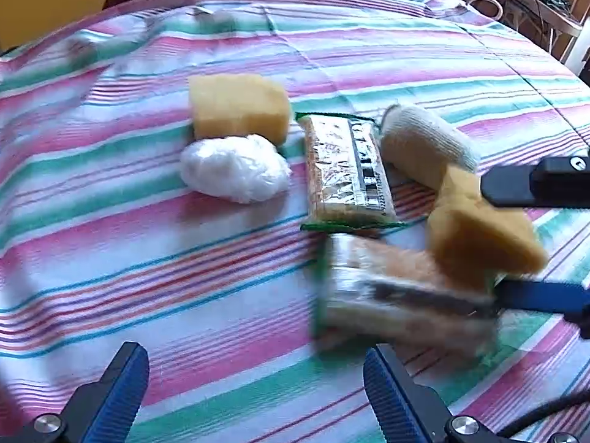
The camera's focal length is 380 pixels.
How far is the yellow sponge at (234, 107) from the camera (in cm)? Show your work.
Physical size ≈ 6.3 cm
Edges: (190, 104), (290, 111)
Size in pixels = √((290 - 190)² + (111 - 104)²) = 100 px
Depth = focal length × physical size / size in pixels = 380 × 6.3 / 100 = 23.9 cm
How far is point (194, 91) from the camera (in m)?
0.23
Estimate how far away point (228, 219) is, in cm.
21.4
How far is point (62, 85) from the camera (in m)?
0.28
